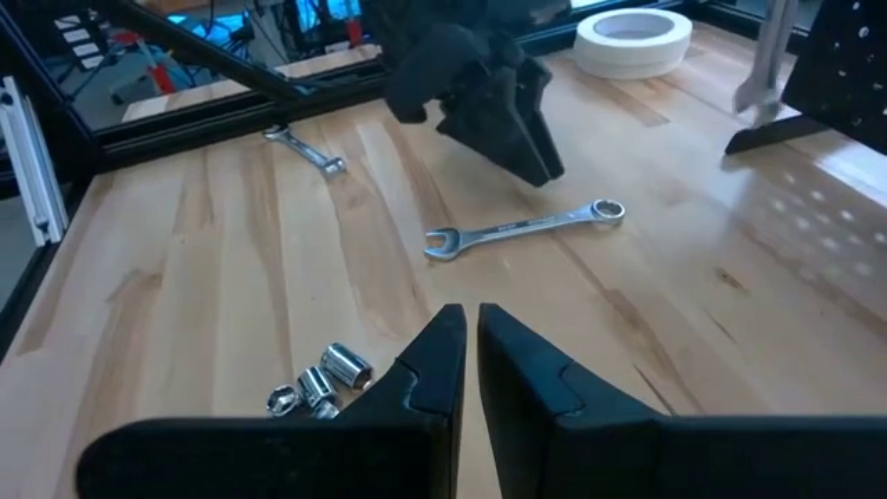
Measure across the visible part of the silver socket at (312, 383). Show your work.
Actual span ≈ 1.9 cm
Opposite edges: (305, 370), (323, 400)
Apparent span = √((323 − 305)² + (400 − 370)²) = 35 px
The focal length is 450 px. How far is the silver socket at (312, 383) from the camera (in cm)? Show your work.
Distance = focal length × actual span / apparent span = 450 × 1.9 / 35 = 24.4 cm
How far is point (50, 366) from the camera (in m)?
0.284
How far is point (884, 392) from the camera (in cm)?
20.9
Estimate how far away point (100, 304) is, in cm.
32.0
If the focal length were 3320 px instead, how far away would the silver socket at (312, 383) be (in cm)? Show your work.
Distance = focal length × actual span / apparent span = 3320 × 1.9 / 35 = 180.2 cm
